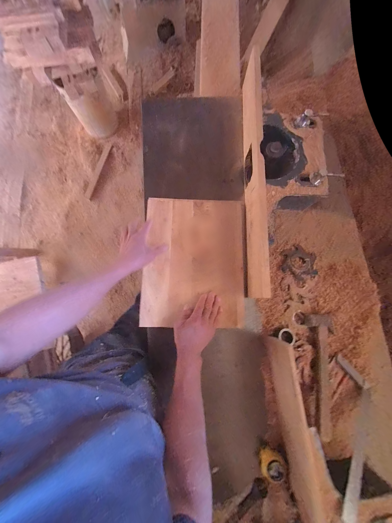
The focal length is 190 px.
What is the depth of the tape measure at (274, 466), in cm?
45.8
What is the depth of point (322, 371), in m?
0.47
